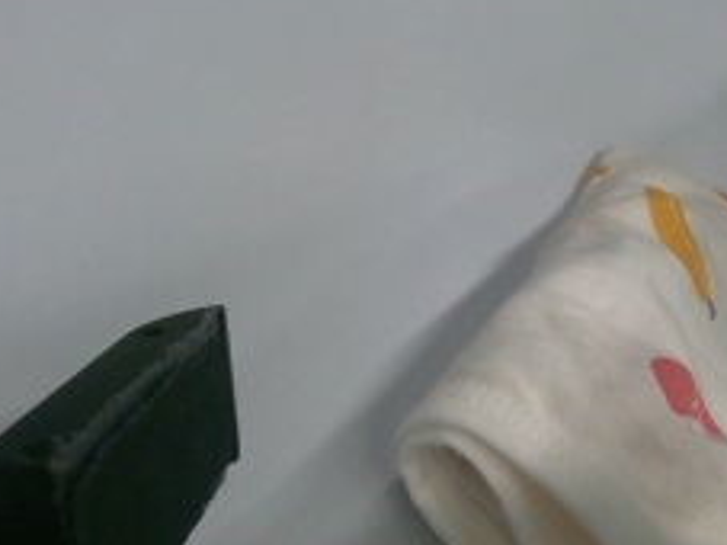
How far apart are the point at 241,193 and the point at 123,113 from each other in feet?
0.12

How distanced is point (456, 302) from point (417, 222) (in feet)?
0.09

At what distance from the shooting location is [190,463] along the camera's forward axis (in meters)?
0.09

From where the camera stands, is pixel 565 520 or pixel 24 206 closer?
pixel 565 520

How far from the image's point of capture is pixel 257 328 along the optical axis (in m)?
0.15

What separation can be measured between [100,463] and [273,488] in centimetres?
6.7

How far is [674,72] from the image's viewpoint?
0.27 m

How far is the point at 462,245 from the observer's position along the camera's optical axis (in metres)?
0.18

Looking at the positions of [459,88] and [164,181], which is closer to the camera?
[164,181]

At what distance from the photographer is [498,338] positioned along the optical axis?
13.0 centimetres

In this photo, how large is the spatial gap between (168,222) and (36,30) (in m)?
0.07

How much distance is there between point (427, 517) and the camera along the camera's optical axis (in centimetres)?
12.4

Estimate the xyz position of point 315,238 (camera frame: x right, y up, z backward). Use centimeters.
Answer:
(-1.1, 0.8, -16.9)

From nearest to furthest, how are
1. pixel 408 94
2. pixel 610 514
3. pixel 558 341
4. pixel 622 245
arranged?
pixel 610 514
pixel 558 341
pixel 622 245
pixel 408 94

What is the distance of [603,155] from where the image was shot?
220 millimetres

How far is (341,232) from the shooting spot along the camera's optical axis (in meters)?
0.17

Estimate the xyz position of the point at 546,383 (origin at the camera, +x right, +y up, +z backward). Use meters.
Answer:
(0.033, -0.020, -0.121)

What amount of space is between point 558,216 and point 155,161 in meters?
0.11

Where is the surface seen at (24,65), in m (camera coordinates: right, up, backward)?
(-0.079, 0.049, -0.180)

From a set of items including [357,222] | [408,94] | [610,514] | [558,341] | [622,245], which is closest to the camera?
[610,514]

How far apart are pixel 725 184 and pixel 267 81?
0.16 meters

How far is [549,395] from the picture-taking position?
0.12 metres

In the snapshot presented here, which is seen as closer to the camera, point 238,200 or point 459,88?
point 238,200
